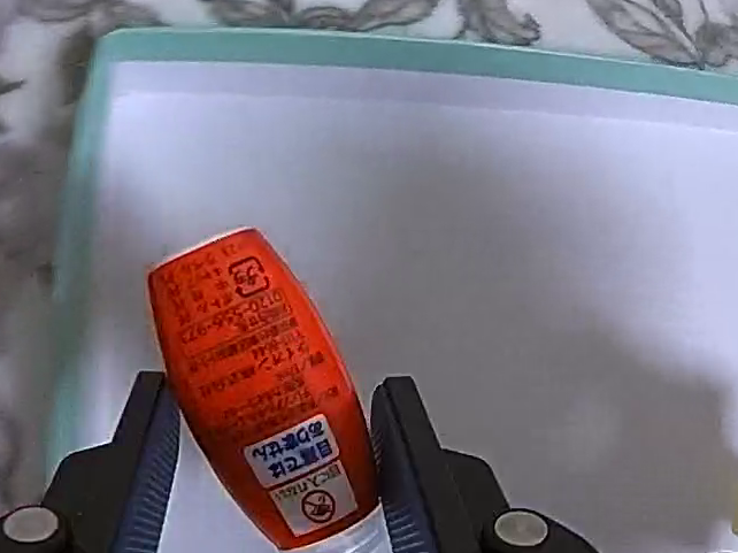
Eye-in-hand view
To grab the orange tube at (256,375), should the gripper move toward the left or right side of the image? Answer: left
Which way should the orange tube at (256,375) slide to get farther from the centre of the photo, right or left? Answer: left
